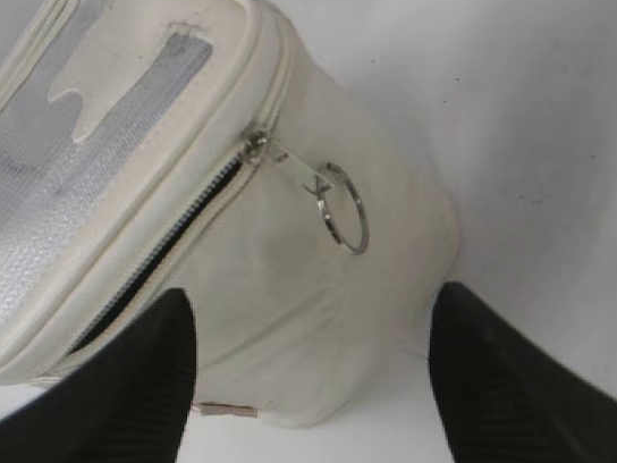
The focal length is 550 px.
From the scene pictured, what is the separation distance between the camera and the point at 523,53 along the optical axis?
29.4cm

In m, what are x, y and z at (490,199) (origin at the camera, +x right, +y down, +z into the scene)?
(0.089, -0.016, 0.271)

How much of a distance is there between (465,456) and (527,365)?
1.04 inches

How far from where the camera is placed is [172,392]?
10.6 centimetres

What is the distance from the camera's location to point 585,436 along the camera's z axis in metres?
0.067

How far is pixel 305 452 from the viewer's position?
25.2 cm

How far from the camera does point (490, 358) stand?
88 mm

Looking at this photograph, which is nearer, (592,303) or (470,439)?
(470,439)

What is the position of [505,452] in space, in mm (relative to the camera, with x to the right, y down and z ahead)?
(29, 32, 82)

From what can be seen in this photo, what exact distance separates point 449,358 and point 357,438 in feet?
0.485

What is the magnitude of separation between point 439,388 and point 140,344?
60 millimetres

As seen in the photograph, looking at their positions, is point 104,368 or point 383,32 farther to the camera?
point 383,32

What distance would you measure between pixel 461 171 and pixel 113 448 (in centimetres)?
24.0

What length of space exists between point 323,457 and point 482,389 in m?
0.172

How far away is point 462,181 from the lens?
283 millimetres

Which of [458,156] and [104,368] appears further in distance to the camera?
[458,156]

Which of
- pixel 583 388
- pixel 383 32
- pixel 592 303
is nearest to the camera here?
pixel 583 388

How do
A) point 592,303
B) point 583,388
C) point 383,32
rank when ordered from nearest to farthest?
1. point 583,388
2. point 592,303
3. point 383,32

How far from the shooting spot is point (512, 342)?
92 millimetres

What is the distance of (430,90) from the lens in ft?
1.038

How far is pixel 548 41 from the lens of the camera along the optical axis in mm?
288

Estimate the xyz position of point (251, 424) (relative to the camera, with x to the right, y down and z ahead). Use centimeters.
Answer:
(-2.7, 9.3, 27.2)
